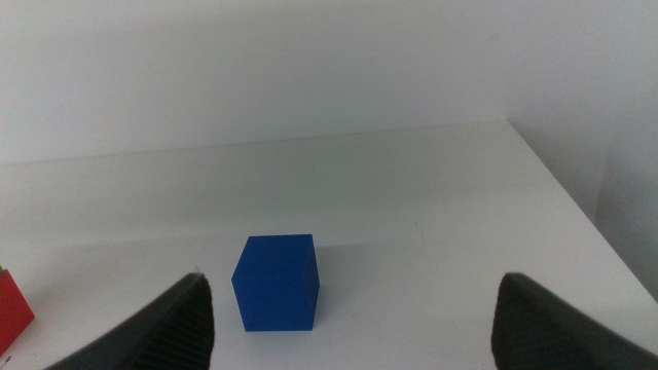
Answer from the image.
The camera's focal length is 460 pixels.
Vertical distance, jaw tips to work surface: 6.4in
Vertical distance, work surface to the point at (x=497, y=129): 0.0in
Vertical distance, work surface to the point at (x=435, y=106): 1.1in
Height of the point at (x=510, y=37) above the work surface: 4.3in
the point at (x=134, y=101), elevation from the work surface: 3.0in
